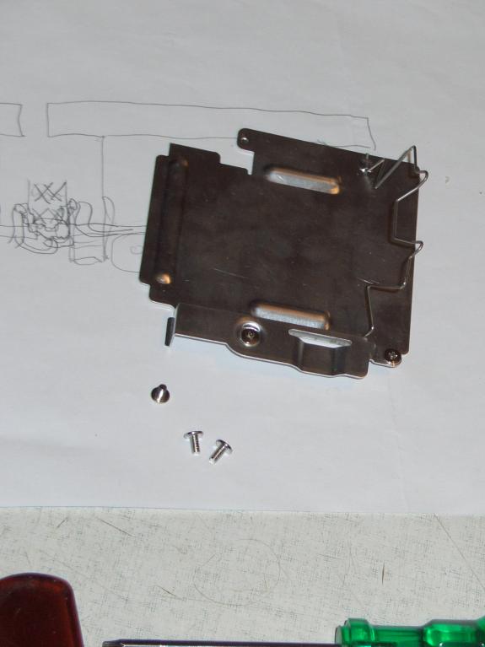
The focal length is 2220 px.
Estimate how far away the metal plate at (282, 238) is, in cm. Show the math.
Edge pixels: (144, 236), (414, 272)
Actual size ~ 7.5 cm
Apparent size = sqrt((414 - 144)**2 + (272 - 236)**2) = 272 px
Depth = focal length * actual size / apparent size = 2220 * 7.5 / 272 = 61.2 cm
